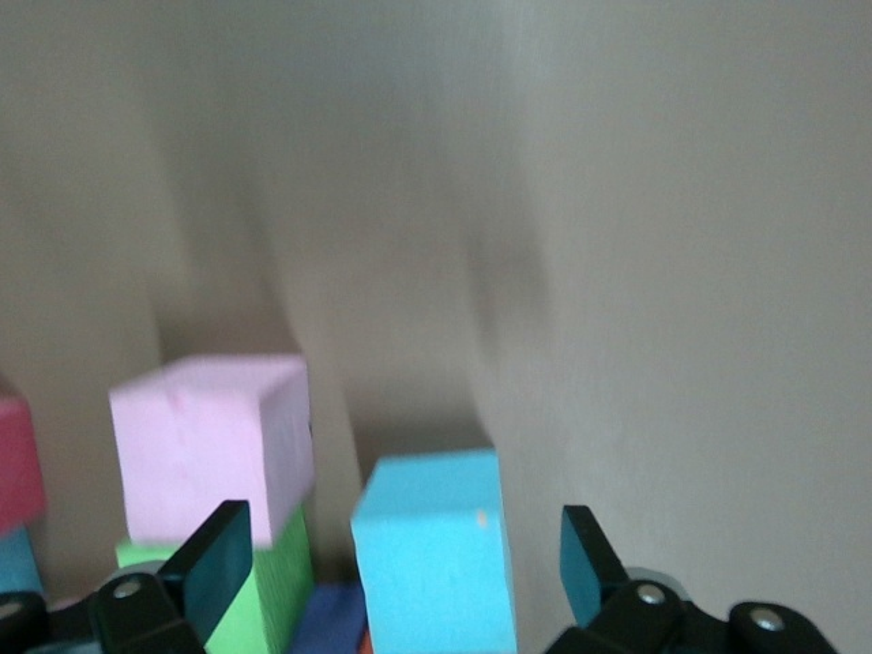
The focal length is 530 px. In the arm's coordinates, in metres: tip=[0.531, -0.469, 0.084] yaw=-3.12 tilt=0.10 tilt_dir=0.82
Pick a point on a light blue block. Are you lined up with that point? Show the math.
Light blue block: at (428, 523)
Where the gripper would land: (431, 432)
Offset right in the picture ~ 0.003 m
Offset up in the picture ~ -0.014 m
Picture right, in the arm's axes = (cos(yaw), sin(yaw)) = (cos(-3.12), sin(-3.12)) = (-1.000, -0.022)
Picture up, in the arm's axes = (-sin(yaw), cos(yaw)) = (0.022, -1.000)
Move = offset right * picture right + offset up * picture up = 0.003 * (-1.000, -0.022) + (-0.014) * (0.022, -1.000) = (-0.003, 0.014) m
New position = tip + move = (0.531, -0.469) + (-0.003, 0.014) = (0.528, -0.455) m
Length of the move = sqrt((-0.003)**2 + 0.014**2) = 0.014 m
Lined up (within 0.02 m)? 0.014 < 0.02, so yes
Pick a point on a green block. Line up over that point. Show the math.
Green block: at (259, 623)
Where the gripper would land: (431, 432)
Offset right in the picture ~ -0.066 m
Offset up in the picture ~ -0.059 m
Picture right, in the arm's axes = (cos(yaw), sin(yaw)) = (cos(-3.12), sin(-3.12)) = (-1.000, -0.022)
Picture up, in the arm's axes = (-sin(yaw), cos(yaw)) = (0.022, -1.000)
Move = offset right * picture right + offset up * picture up = -0.066 * (-1.000, -0.022) + (-0.059) * (0.022, -1.000) = (0.065, 0.060) m
New position = tip + move = (0.531, -0.469) + (0.065, 0.060) = (0.596, -0.409) m
Length of the move = sqrt(0.065**2 + 0.060**2) = 0.088 m
Already lined up (within 0.02 m)? 0.088 >= 0.02, so no
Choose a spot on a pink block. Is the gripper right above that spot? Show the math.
Pink block: at (210, 428)
Where the gripper would land: (431, 432)
Offset right in the picture ~ -0.079 m
Offset up in the picture ~ 0.023 m
Picture right, in the arm's axes = (cos(yaw), sin(yaw)) = (cos(-3.12), sin(-3.12)) = (-1.000, -0.022)
Picture up, in the arm's axes = (-sin(yaw), cos(yaw)) = (0.022, -1.000)
Move = offset right * picture right + offset up * picture up = -0.079 * (-1.000, -0.022) + 0.023 * (0.022, -1.000) = (0.080, -0.021) m
New position = tip + move = (0.531, -0.469) + (0.080, -0.021) = (0.611, -0.490) m
Length of the move = sqrt(0.080**2 + (-0.021)**2) = 0.083 m
Lined up (within 0.02 m)? 0.083 >= 0.02, so no
